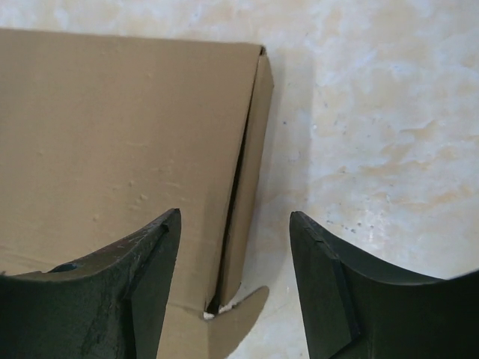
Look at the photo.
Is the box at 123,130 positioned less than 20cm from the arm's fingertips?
Yes.
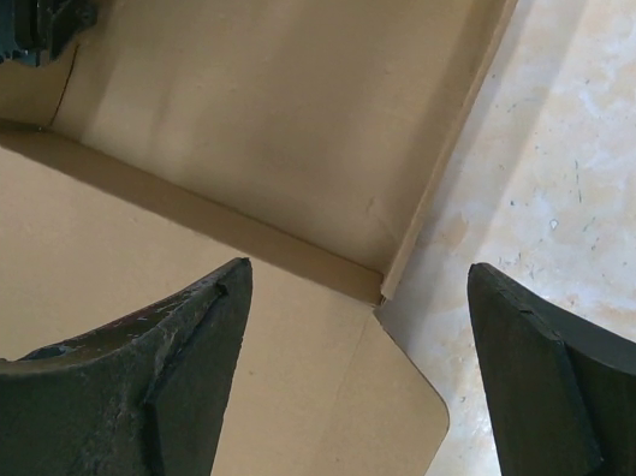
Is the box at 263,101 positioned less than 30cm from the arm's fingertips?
Yes.
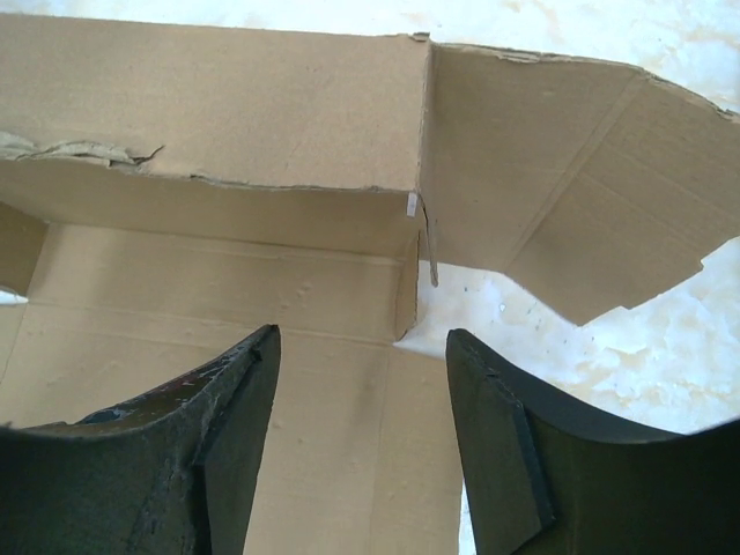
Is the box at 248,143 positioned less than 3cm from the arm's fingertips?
No.
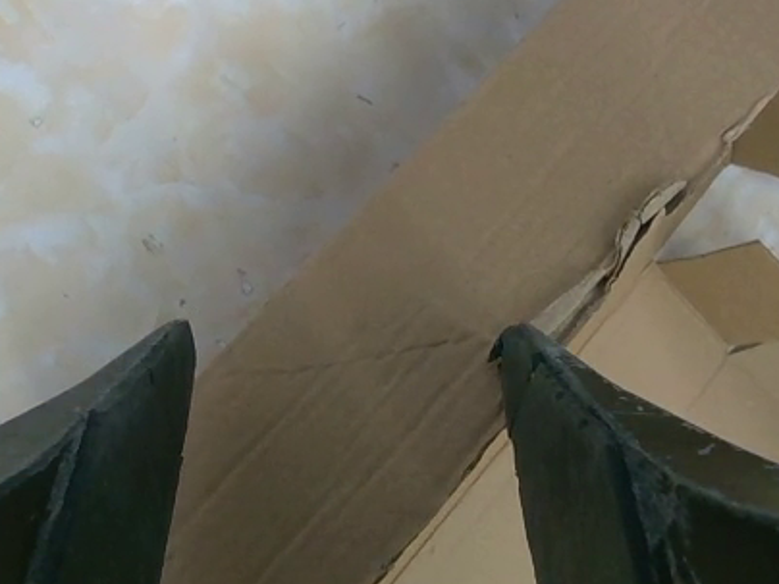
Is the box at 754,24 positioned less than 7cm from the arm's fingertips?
No.
